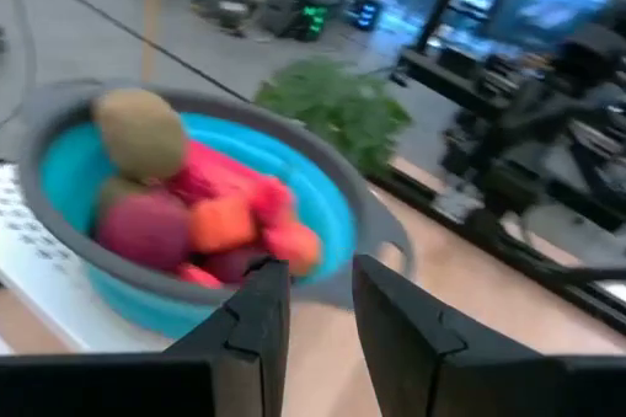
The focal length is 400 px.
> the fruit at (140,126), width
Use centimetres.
5 centimeters or so.
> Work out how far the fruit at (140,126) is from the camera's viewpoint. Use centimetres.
About 22 centimeters from the camera.
